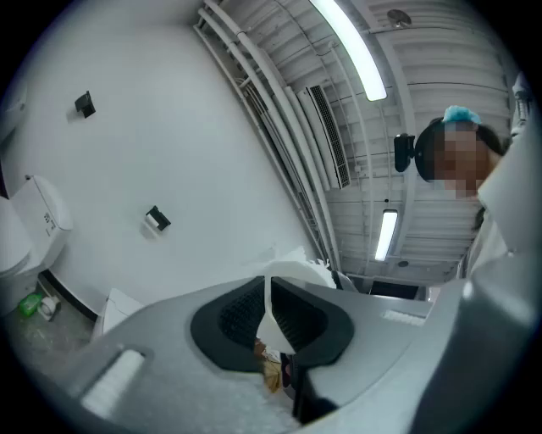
**Question:** Which is the more faraway one, the spot at (317,174) or the spot at (282,230)? Tell me briefly.
**Answer:** Farther: the spot at (282,230)

**Question:** Estimate, in the real 3D scene, the distance from the spot at (323,205) to the spot at (384,176). Answer in a sentence.
**Answer:** That's roughly 1.01 metres.

**Question:** What's the camera depth reading for the spot at (165,151)? Tell me briefly.
**Answer:** Looks like 0.84 metres.

**Question:** Depth order question: does the spot at (384,176) come after the spot at (194,275) going away from the camera?
**Answer:** Yes.

**Question:** In this picture, how far from the camera is the spot at (213,277)? Tell me briefly.
**Answer:** 1.19 metres from the camera.

**Question:** Camera distance of the spot at (323,205)? Answer in a sentence.
**Answer:** It's 1.93 metres away.

**Question:** The spot at (194,275) is how far from the spot at (317,174)? Tell me briefly.
**Answer:** Best guess: 1.87 metres.

**Question:** From the spot at (213,277), how far is the spot at (282,230)? Answer in a sentence.
**Answer:** I'd say 1.21 metres.

